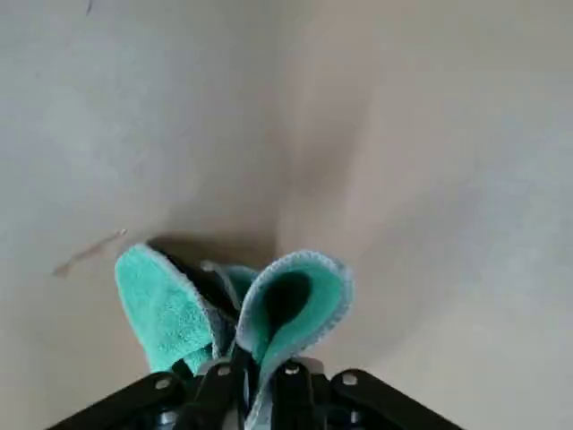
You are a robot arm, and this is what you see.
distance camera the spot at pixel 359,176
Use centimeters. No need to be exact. Its depth is about 17 cm.
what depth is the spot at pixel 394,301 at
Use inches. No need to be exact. The camera is 7 in from the spot at pixel 394,301.
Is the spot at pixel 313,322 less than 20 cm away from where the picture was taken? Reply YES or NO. YES.
